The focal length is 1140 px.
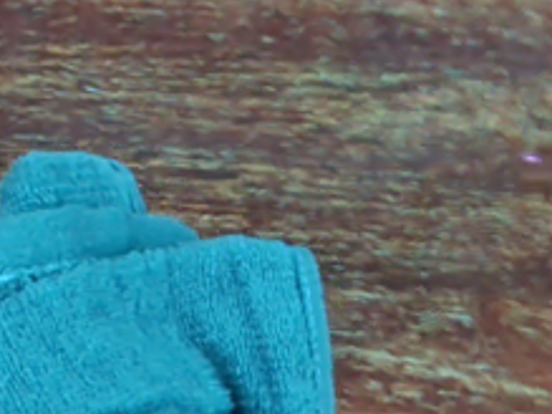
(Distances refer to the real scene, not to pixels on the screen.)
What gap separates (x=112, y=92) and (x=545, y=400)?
161mm

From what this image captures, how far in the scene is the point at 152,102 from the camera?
1.137 ft

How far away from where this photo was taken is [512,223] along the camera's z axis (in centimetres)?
35.8

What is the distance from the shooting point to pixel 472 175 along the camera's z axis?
358 millimetres

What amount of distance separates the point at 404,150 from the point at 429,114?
0.013m

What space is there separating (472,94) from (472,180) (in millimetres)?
26

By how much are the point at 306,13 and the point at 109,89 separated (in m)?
0.064

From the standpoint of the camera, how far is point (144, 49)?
0.348 metres

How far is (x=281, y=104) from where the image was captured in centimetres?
35.2

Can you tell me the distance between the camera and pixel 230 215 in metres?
0.346

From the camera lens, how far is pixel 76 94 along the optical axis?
1.127 feet

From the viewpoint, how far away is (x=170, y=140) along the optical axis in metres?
0.346

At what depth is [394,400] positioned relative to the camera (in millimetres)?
348

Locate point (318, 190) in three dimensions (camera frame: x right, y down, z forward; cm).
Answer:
(1.3, -0.5, 35.1)

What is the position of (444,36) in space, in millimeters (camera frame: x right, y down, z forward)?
(50, -51, 361)

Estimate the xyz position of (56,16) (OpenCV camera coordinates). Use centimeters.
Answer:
(-6.6, -5.8, 34.5)
